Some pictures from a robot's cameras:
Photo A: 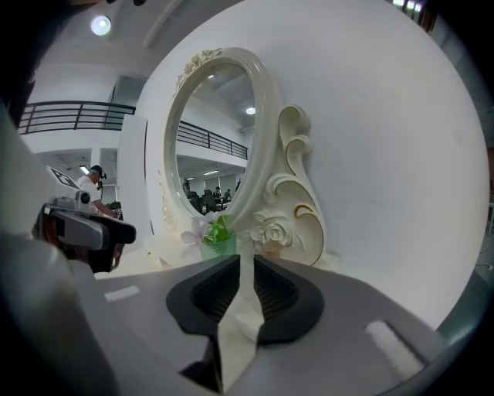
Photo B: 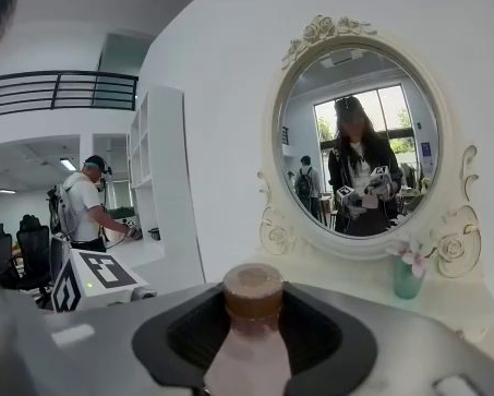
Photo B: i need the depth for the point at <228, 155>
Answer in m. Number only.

0.73

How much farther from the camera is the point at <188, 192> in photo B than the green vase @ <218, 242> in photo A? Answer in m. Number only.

0.89

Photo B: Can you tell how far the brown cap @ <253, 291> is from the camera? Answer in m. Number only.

0.09

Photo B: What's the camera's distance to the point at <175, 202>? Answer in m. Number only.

1.02

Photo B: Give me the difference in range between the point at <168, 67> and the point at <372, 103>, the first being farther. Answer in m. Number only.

0.96

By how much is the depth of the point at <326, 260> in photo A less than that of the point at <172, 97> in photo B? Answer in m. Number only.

0.85

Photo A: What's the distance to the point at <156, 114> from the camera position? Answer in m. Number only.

0.65

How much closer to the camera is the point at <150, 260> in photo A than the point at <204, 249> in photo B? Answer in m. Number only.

0.64

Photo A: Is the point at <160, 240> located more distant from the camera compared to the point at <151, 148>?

No

